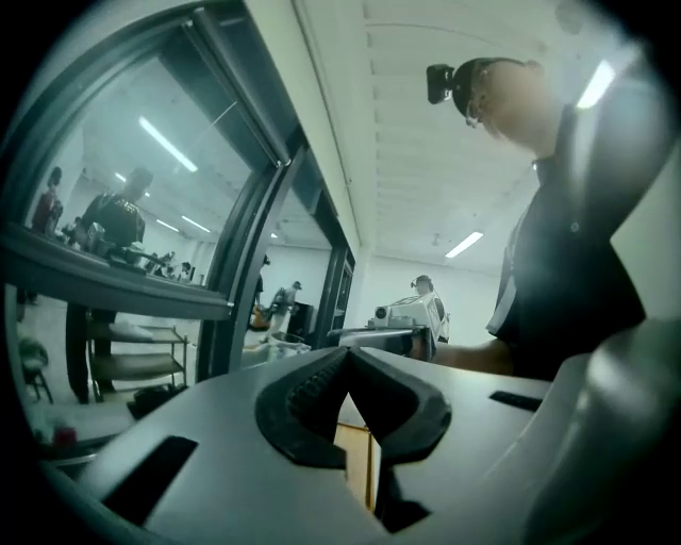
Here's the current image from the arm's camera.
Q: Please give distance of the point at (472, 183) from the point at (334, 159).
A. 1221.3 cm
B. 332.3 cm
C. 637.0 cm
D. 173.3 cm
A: D.
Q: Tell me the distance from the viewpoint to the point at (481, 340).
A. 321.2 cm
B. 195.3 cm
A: A.
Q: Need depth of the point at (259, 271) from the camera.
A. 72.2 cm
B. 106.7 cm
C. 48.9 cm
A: A.
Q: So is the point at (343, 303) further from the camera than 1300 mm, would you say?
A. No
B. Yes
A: B.
